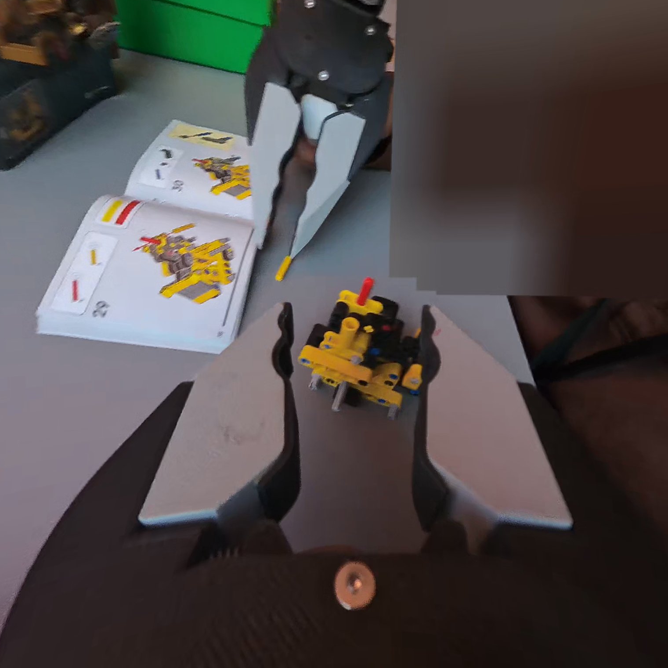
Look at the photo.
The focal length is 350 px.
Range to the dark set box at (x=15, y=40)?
9.6in
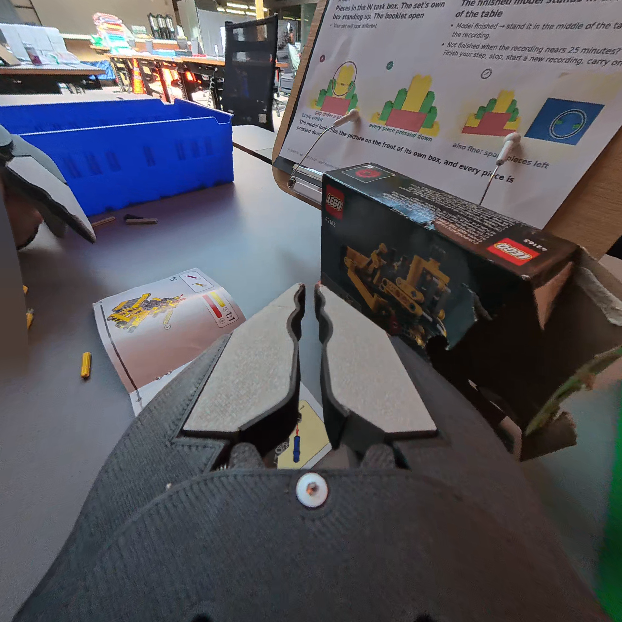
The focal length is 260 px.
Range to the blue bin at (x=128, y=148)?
13.9in
